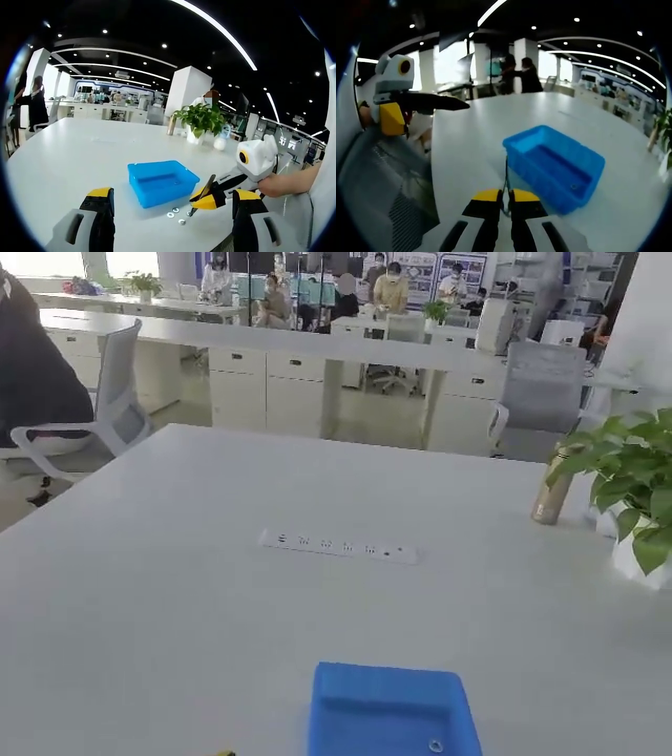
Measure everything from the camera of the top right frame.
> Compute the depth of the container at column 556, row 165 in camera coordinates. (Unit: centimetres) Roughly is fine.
21 centimetres
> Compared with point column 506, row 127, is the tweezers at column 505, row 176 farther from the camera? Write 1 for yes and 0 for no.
0
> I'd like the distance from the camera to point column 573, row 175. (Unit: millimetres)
180 millimetres
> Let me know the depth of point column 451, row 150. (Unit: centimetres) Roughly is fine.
26 centimetres
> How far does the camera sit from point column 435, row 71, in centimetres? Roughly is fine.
279 centimetres
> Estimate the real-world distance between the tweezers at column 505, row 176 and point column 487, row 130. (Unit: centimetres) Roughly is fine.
18 centimetres
